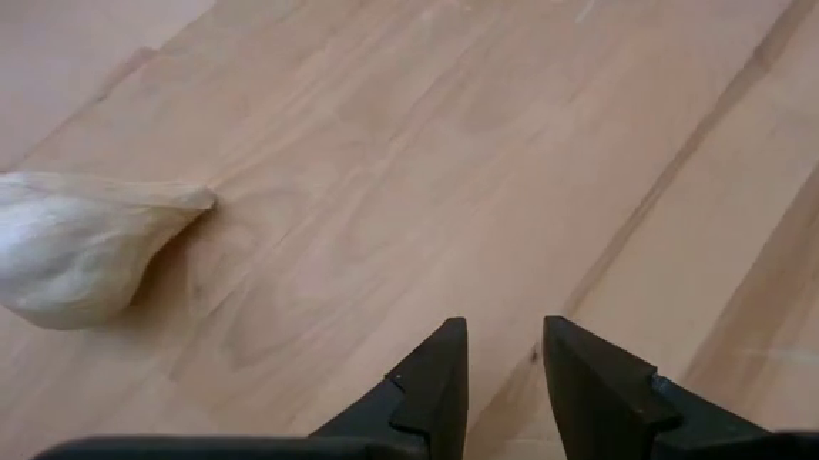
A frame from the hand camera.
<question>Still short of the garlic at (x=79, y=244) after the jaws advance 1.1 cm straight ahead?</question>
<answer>yes</answer>
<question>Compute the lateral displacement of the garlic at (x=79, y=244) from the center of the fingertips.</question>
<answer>0.118 m left</answer>
